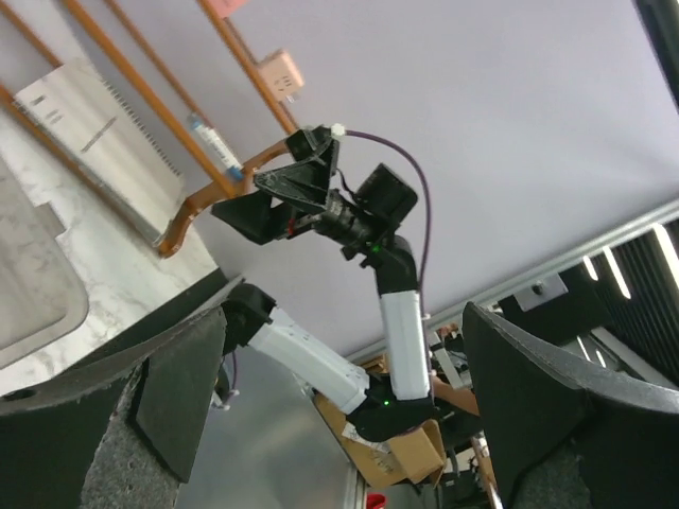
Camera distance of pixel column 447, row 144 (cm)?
It's roughly 84.1 centimetres from the lens.
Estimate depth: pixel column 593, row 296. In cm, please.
98.5 centimetres from the camera.
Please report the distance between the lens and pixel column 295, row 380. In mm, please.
Roughly 938 millimetres.
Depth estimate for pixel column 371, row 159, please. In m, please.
About 0.861 metres.
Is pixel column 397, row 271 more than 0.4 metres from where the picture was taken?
yep
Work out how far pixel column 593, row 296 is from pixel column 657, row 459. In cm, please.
Straight line: 108.1 centimetres.
